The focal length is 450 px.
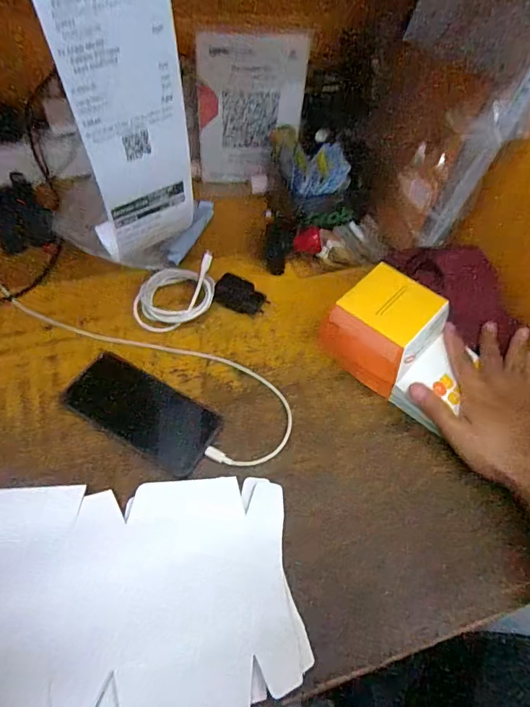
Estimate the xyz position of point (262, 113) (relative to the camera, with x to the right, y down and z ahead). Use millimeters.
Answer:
(-4, -333, 626)

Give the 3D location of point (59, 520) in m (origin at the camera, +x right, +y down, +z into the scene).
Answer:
(-0.184, 0.149, 0.402)

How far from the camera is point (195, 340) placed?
532 mm

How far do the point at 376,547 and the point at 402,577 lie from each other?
0.106ft

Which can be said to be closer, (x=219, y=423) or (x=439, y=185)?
(x=219, y=423)

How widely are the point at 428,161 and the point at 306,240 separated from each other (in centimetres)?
16.9

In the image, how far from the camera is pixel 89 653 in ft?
1.151

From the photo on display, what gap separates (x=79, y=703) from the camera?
0.331m

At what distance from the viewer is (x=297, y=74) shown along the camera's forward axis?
1.950 feet

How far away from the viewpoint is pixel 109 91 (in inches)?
11.69

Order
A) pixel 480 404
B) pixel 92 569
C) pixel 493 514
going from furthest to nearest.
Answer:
pixel 480 404 > pixel 493 514 > pixel 92 569

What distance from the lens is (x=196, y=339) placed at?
0.533 metres

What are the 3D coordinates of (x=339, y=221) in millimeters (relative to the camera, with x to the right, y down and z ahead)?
(102, -181, 619)

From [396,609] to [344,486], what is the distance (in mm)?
112

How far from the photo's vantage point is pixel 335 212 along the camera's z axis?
2.003 feet

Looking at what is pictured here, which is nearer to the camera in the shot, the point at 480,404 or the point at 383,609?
the point at 383,609

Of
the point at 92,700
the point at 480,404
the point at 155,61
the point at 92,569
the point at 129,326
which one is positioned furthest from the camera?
the point at 129,326

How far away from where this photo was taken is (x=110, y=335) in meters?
0.525

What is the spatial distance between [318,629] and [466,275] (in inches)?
16.54

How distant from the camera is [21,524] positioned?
398mm

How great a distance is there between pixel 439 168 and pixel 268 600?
493 millimetres

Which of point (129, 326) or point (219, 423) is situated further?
point (129, 326)

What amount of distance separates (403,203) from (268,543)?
1.393 feet
